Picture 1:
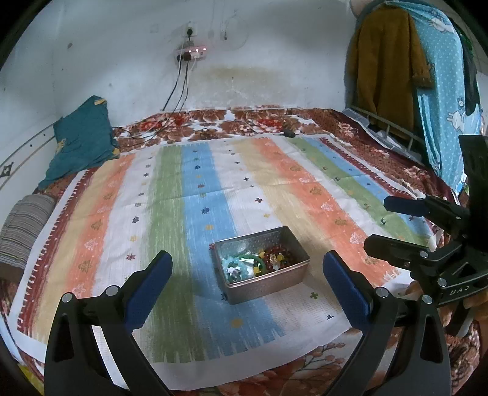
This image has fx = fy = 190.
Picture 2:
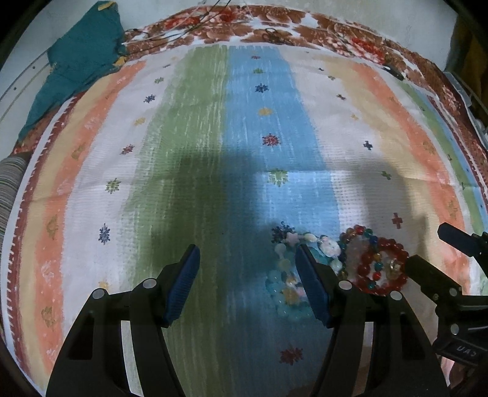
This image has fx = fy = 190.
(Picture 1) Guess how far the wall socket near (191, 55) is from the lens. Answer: 74.5 centimetres.
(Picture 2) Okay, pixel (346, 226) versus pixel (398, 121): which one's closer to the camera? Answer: Pixel (346, 226).
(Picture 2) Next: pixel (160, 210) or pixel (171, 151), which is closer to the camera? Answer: Pixel (160, 210).
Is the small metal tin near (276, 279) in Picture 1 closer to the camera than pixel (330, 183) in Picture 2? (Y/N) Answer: N.
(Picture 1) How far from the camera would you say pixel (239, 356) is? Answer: 19.2 centimetres.
